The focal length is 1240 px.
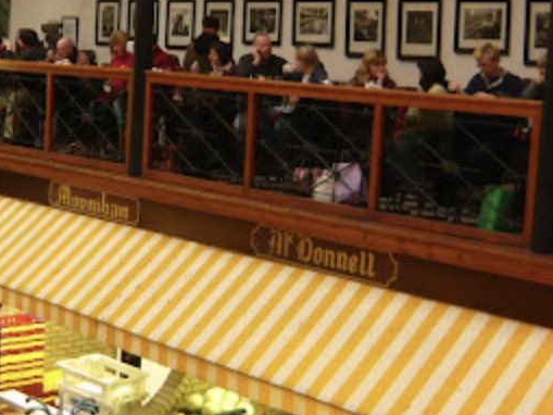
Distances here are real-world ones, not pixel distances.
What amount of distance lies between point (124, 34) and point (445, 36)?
346cm

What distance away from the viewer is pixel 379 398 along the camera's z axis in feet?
27.2

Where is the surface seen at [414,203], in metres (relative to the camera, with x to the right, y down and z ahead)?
(1.06, -0.03, 9.67)

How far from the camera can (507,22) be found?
42.2 ft

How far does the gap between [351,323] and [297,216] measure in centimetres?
112

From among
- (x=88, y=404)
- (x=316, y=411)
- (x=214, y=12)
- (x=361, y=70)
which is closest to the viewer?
(x=316, y=411)

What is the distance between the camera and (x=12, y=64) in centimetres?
1284

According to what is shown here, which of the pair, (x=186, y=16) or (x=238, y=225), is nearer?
(x=238, y=225)

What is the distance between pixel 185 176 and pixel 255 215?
48.5 inches

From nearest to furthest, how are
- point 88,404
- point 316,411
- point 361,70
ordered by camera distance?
point 316,411
point 361,70
point 88,404

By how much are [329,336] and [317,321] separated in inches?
9.2

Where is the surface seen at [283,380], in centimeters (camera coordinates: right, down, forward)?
(5, 124, 886)

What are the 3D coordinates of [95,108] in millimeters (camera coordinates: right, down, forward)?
(-1810, -995, 12302)

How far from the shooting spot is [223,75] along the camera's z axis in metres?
10.6

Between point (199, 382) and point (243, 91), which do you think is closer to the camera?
point (243, 91)

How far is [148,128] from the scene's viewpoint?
11.4 metres

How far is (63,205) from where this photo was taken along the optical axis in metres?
12.3

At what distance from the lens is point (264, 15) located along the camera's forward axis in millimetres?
15398

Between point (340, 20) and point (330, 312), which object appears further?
point (340, 20)

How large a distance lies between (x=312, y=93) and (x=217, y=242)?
166 centimetres

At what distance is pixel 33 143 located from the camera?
13.2 m

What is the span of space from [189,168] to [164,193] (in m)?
0.34

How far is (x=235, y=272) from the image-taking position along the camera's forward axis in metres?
10.1
